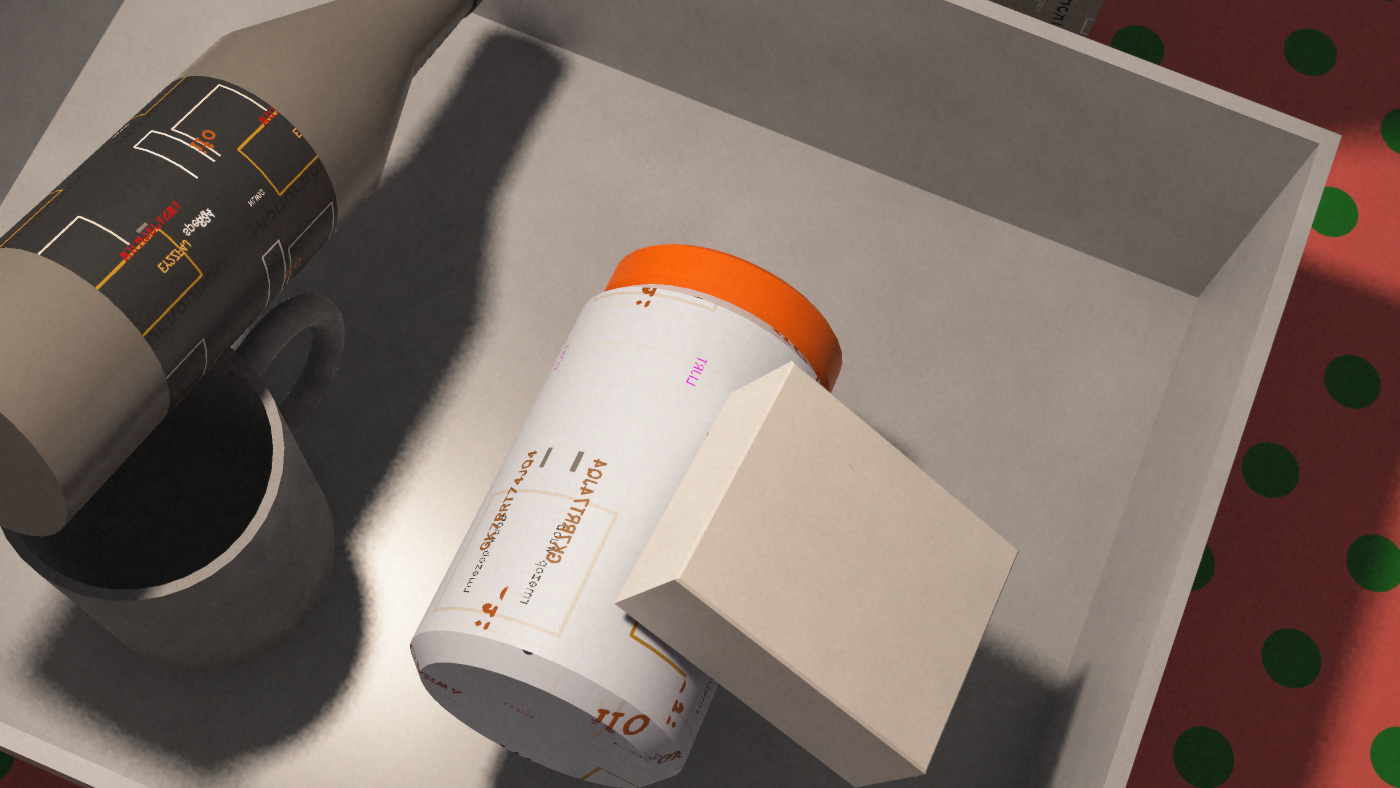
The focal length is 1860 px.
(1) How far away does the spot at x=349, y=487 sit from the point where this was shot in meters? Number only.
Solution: 0.607
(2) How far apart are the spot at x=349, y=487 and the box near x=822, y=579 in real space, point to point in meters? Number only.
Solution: 0.203
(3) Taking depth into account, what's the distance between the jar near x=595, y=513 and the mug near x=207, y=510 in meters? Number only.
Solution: 0.173
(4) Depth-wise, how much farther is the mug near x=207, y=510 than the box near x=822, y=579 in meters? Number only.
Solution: 0.133
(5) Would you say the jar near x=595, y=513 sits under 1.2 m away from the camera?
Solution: Yes
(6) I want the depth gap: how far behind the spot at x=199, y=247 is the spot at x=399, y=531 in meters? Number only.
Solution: 0.134
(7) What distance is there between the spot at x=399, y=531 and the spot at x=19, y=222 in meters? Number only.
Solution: 0.177
